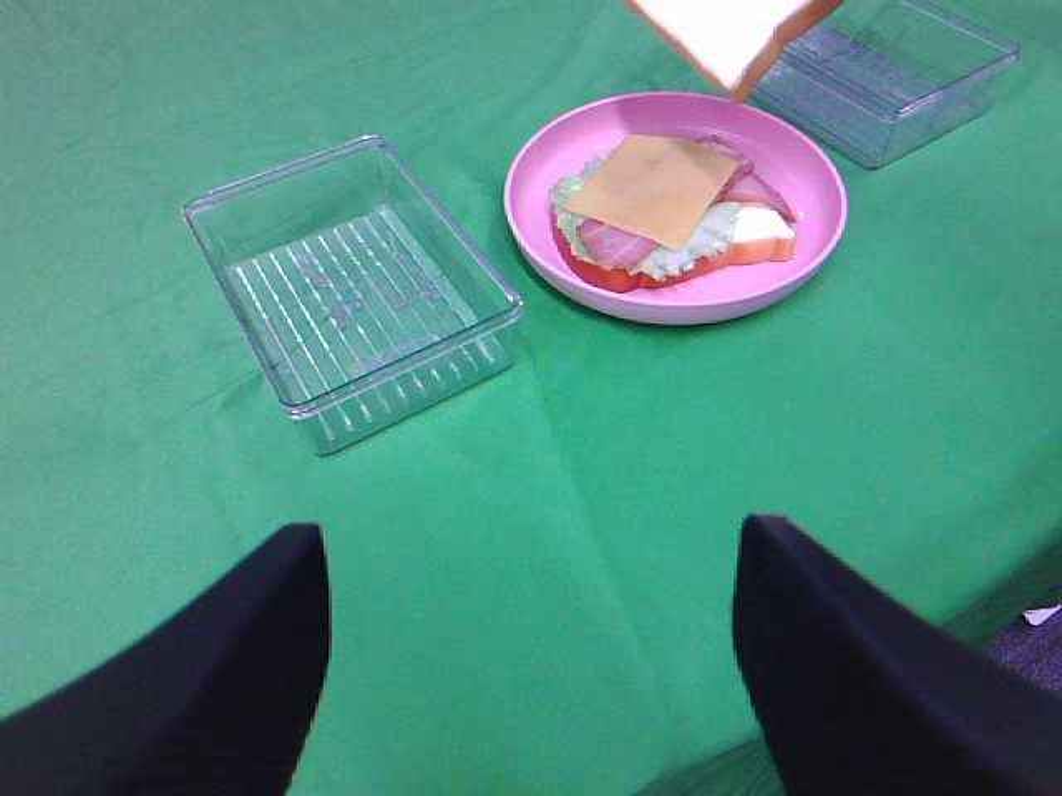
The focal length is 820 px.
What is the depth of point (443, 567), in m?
0.387
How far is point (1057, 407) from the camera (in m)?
0.433
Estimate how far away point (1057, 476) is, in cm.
40.6
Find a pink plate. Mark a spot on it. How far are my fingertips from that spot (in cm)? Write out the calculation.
Where the fingertips would meet: at (527, 576), depth ≈ 12.1 cm
Pink plate: at (588, 131), depth ≈ 57.5 cm
Ahead = object depth - fingertip depth = 57.5 - 12.1 = 45.4 cm
Right of the fingertips ≈ 4.2 cm
Down from the fingertips ≈ -19.3 cm
Distance = sqrt(ahead^2 + right^2 + down^2) = sqrt(45.4^2 + 4.2^2 + (-19.3)^2) = 49.5 cm
